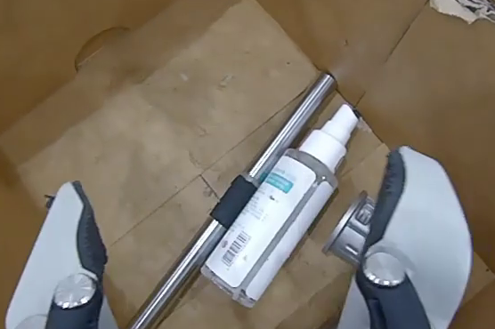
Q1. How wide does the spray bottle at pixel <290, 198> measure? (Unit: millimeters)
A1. Approximately 40 millimeters.

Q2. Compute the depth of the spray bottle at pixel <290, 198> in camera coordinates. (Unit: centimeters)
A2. Approximately 25.1 centimeters.

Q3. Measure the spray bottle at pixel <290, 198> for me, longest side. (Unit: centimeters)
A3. Approximately 13.5 centimeters.

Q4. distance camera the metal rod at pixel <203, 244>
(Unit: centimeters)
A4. Approximately 27.4 centimeters.

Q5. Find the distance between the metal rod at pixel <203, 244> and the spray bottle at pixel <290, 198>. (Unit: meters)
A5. Approximately 0.066 meters.

